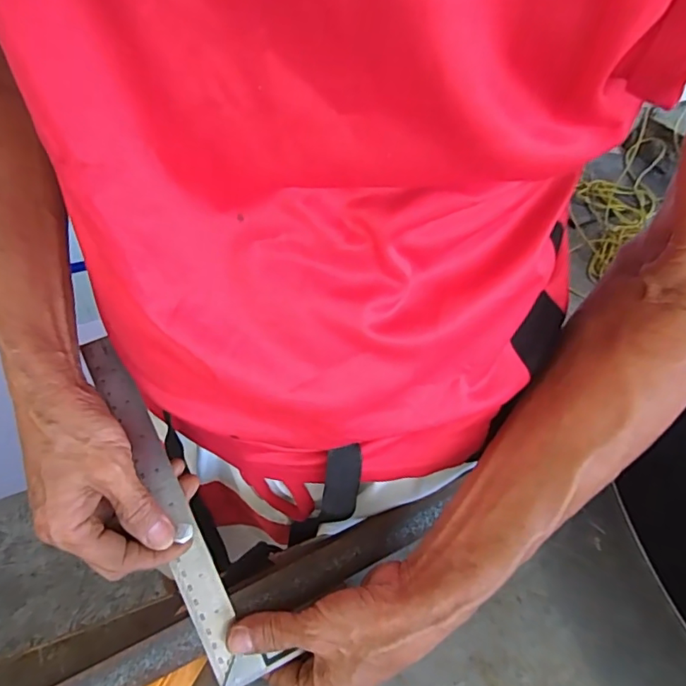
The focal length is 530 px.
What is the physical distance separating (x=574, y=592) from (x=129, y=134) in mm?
427

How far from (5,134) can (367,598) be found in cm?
35.4

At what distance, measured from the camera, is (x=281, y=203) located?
238 millimetres

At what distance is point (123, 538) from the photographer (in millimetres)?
301

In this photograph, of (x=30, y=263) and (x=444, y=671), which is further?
(x=444, y=671)

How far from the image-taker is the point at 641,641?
38.7cm

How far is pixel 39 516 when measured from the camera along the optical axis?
10.66 inches

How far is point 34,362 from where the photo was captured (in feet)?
0.95

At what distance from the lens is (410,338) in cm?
26.2

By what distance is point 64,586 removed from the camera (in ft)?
3.52

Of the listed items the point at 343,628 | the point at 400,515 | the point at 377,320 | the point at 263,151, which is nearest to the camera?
the point at 263,151

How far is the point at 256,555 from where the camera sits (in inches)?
16.06

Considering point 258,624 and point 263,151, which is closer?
point 263,151

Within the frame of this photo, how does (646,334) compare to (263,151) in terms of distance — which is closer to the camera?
(263,151)

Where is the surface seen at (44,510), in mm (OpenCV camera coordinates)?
(-167, 93, 271)

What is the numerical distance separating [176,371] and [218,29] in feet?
0.55

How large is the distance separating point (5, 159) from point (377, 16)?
0.27 metres

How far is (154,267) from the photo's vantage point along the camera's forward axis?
233 mm

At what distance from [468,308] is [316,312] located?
0.08 meters

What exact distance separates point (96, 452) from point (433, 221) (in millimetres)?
216

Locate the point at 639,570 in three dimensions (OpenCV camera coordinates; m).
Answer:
(0.233, 0.182, 0.427)

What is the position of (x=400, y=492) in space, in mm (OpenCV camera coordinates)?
(40, 108, 373)

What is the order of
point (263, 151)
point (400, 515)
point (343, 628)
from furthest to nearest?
1. point (400, 515)
2. point (343, 628)
3. point (263, 151)
